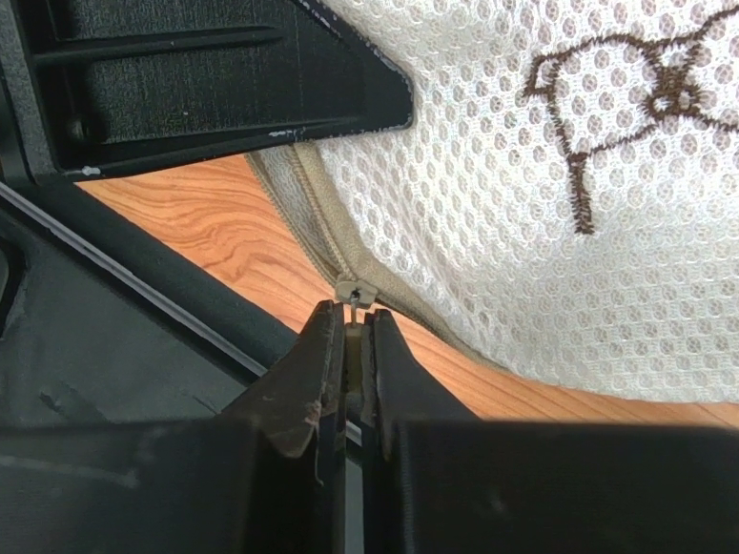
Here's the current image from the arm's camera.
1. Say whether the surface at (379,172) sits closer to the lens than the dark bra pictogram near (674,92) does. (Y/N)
N.
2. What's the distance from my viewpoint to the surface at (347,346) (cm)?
Roughly 11.8 centimetres.
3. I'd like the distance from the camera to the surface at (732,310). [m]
Its depth is about 0.126 metres.
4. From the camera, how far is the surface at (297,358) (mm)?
About 110 millimetres from the camera.
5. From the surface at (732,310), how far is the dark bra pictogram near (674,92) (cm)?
Just about 4.6 centimetres.
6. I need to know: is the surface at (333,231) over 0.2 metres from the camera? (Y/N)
N.
